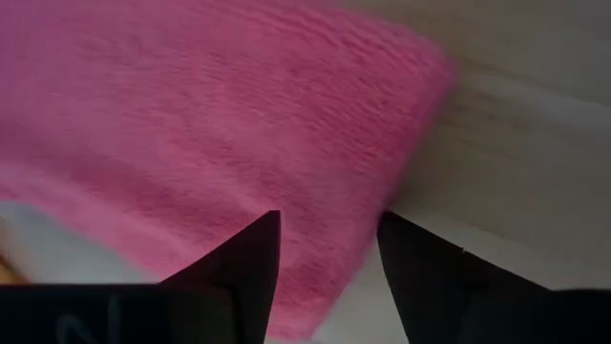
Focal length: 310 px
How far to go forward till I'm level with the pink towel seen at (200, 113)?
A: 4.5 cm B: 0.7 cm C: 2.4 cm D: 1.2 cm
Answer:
C
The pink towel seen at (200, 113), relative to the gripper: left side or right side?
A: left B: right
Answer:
A
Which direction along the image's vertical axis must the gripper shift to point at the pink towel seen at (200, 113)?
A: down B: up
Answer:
B
